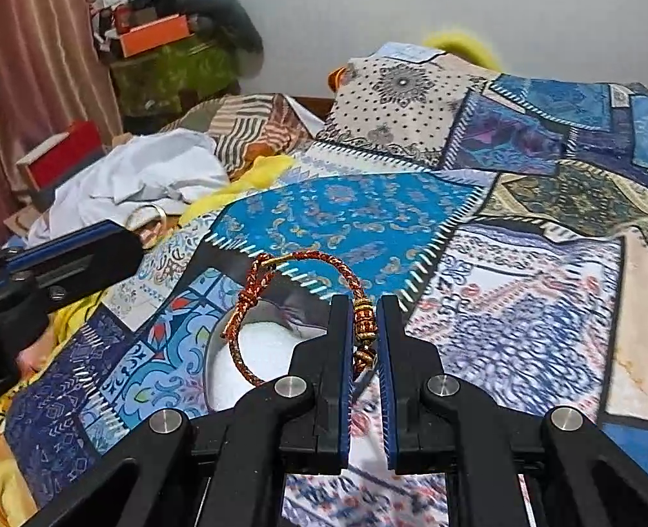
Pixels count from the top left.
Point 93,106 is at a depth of 5.0 feet.
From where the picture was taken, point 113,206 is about 2.4 feet away.
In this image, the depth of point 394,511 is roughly 0.6 feet.
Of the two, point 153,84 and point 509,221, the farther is point 153,84.
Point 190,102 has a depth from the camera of 4.1 feet.
